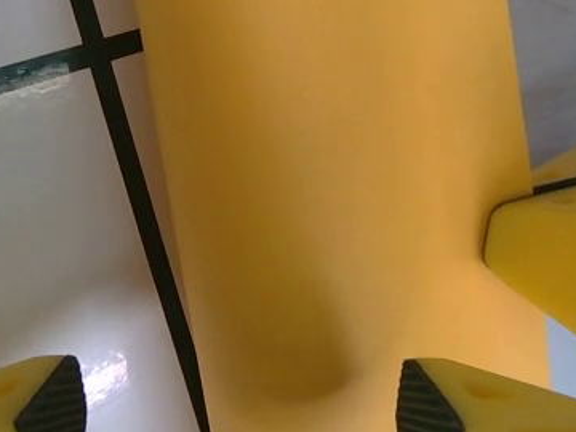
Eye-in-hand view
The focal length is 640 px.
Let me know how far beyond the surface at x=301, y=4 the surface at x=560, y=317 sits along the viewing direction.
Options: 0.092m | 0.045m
0.045m
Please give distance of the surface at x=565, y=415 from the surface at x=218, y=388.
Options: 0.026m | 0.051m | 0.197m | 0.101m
0.051m
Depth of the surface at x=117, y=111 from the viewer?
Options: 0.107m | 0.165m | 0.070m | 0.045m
0.107m
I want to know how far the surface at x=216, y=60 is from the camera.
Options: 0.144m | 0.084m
0.084m
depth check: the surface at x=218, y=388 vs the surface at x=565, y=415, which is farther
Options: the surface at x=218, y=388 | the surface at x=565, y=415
the surface at x=218, y=388
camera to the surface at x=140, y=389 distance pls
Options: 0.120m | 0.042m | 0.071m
0.120m
